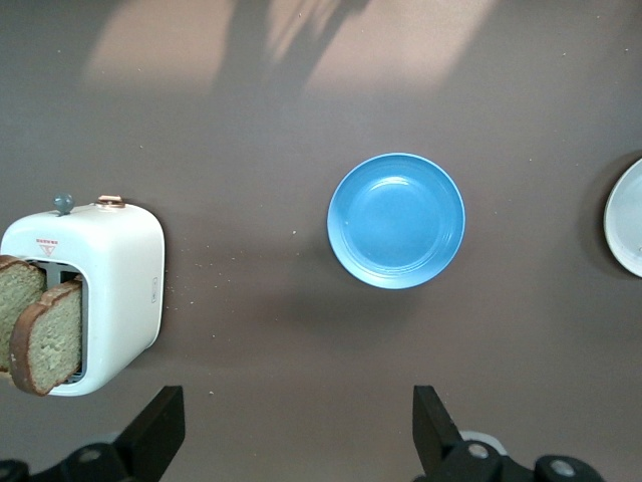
[request] Which half of the photo would a careless crop have to discard to lose the toaster, left or right?
[reply] left
[request] Taking the toaster as zero, is the gripper's sideways error toward the camera's left or right?
[reply] right
